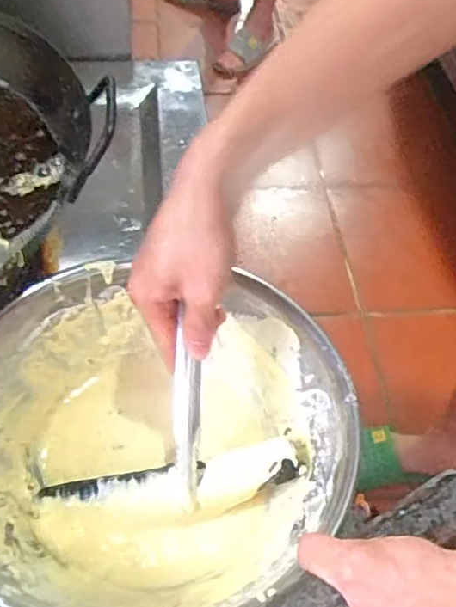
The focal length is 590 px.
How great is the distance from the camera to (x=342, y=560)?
0.291 metres

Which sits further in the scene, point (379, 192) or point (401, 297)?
point (379, 192)

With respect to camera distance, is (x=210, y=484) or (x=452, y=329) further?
(x=452, y=329)

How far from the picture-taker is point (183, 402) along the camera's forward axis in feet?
1.353

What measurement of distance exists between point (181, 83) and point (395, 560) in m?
0.701

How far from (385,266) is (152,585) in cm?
111.4

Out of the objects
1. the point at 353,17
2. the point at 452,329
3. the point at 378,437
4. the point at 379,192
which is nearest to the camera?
the point at 353,17

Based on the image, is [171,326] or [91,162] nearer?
[171,326]

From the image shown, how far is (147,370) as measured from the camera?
0.502m

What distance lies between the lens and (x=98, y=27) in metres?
0.866

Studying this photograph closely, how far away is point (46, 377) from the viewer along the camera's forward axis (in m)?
0.482

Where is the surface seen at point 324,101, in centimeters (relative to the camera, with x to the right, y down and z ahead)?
(5.5, -11.4, 34.1)

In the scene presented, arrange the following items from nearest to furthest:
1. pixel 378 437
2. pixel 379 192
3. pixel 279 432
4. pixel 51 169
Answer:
pixel 279 432
pixel 51 169
pixel 378 437
pixel 379 192

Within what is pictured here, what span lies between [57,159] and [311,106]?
11.80 inches

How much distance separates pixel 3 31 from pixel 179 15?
1540 mm

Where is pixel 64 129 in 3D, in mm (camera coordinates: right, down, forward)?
(-156, -164, 566)

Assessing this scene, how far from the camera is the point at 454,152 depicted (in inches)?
52.79

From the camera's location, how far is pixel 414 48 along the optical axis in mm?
336

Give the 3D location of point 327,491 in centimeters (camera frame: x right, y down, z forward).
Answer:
(6.6, 12.6, 38.6)

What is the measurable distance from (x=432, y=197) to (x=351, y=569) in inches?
47.28

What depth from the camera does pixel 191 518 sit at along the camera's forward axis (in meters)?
0.419

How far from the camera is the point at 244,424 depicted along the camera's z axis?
48.9 cm

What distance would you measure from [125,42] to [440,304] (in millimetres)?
846
